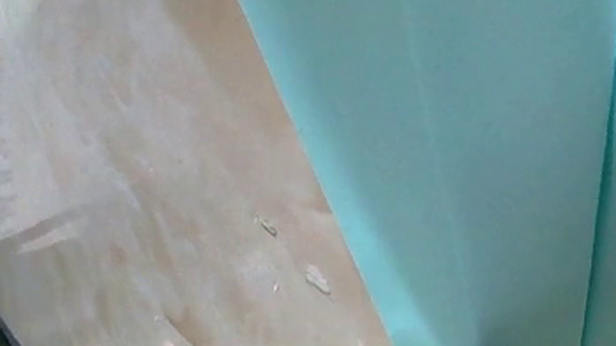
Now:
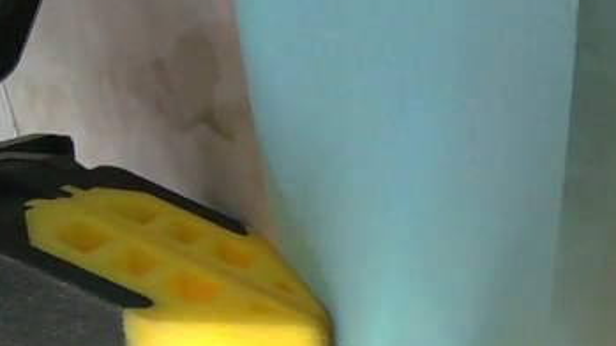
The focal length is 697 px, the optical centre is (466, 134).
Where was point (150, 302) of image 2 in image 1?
out of view
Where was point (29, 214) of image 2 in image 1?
out of view
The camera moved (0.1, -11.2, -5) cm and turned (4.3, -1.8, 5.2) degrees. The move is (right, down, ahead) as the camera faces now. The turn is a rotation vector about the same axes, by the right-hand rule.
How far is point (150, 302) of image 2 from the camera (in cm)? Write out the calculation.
In image 1: out of view, so can't triangulate
Depth ≈ 12.4 cm
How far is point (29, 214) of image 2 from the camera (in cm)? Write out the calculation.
In image 1: out of view, so can't triangulate
Depth ≈ 13.4 cm
